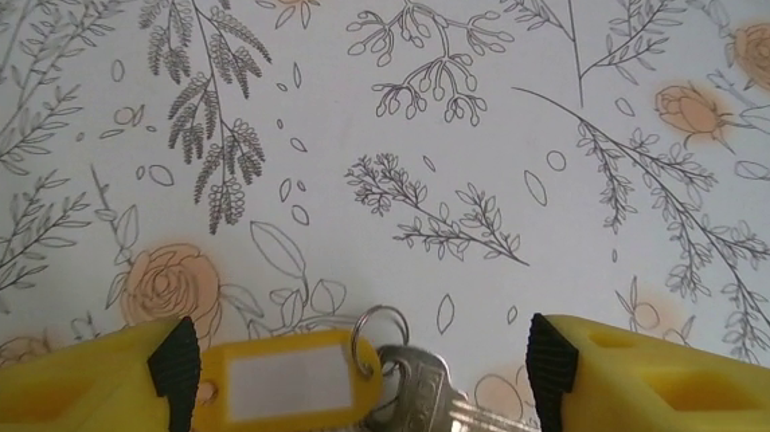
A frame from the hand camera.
Operator: What offset, measured in the gripper's frame, separates the fingertips from the key?
1: right 1.7 cm, then up 4.3 cm, then forward 1.8 cm
2: right 1.7 cm, then down 4.3 cm, then forward 1.8 cm
Robot: 2
Operator: Range to the yellow plastic tag?
1: 39.7 cm
2: 7.3 cm
3: 12.9 cm
4: 22.6 cm
Robot: 3
Operator: teleop check: sideways distance from claw to the yellow plastic tag?
Robot: left 1.8 cm
